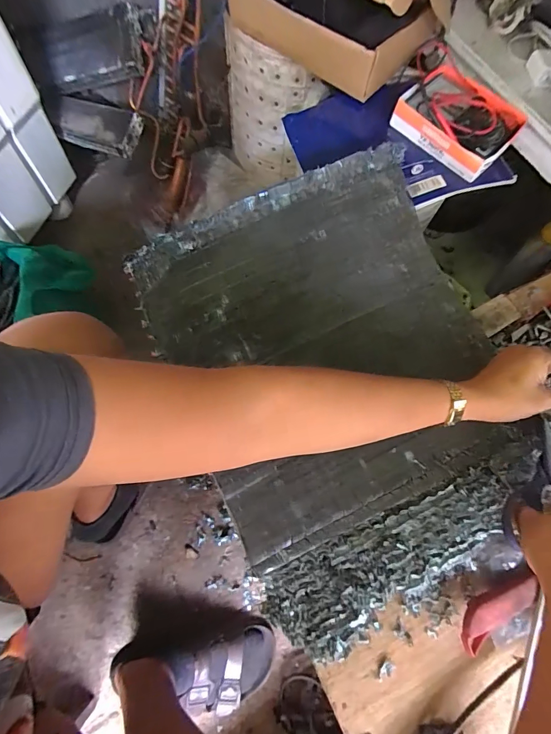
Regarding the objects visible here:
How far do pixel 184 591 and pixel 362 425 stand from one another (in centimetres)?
52.9

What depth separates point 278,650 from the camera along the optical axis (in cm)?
63.8

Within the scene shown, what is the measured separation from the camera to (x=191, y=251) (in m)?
0.46

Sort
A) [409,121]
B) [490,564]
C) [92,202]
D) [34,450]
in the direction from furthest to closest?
[92,202] → [409,121] → [490,564] → [34,450]

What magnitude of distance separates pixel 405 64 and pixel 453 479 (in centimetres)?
63.1

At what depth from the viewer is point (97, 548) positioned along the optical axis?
2.240 ft

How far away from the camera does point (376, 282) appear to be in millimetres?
473

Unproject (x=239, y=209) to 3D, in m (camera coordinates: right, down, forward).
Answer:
(-0.043, -0.193, 0.460)

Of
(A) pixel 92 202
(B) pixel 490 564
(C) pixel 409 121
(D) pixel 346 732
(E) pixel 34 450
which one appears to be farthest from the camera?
(A) pixel 92 202

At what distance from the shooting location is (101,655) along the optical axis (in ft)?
2.08

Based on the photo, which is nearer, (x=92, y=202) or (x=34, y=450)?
(x=34, y=450)

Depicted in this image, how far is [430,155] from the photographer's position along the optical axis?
21.31 inches

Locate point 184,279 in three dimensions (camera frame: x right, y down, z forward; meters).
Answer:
(-0.107, -0.104, 0.452)

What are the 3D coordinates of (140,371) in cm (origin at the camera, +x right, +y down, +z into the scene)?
(-9.2, 0.3, 26.3)

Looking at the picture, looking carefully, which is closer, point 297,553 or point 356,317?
point 297,553

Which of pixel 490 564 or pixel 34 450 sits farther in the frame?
pixel 490 564

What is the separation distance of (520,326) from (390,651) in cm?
41.3

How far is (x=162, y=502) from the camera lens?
28.45 inches

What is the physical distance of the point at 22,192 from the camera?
761mm

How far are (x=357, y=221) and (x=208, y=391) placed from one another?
31.8 cm

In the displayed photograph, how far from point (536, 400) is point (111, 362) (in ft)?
1.27

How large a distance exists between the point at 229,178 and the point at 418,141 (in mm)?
395

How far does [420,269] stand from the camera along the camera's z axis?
1.557 ft
